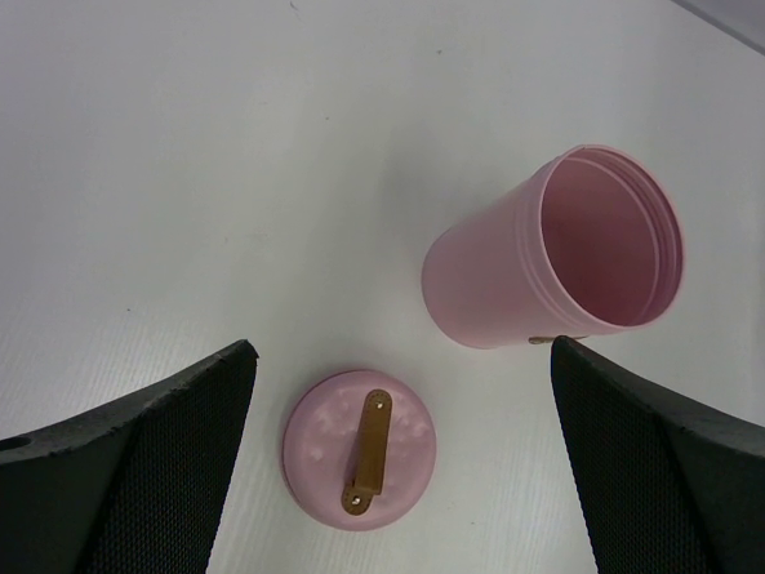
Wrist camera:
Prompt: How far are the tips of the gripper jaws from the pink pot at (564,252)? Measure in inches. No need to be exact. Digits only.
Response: 11

